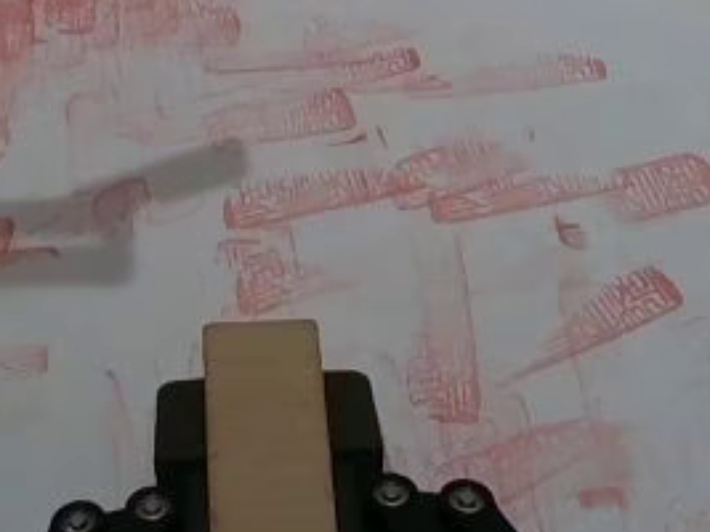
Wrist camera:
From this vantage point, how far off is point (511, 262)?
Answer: About 20.7 centimeters.
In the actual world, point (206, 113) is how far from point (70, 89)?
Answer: About 3.5 centimeters, straight-line.
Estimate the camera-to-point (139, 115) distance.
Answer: Point (139, 115) sits about 23.1 centimeters away.
